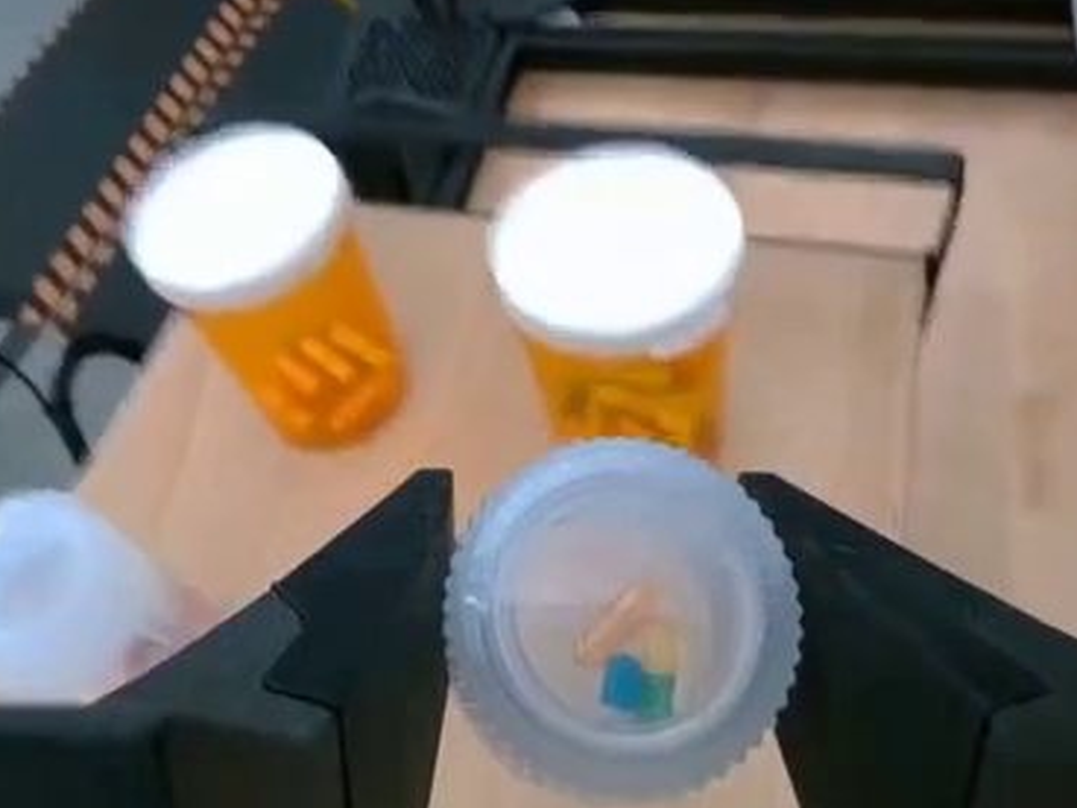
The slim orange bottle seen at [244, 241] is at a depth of 18.3 cm.
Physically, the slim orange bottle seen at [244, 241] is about 7.5 cm in length.
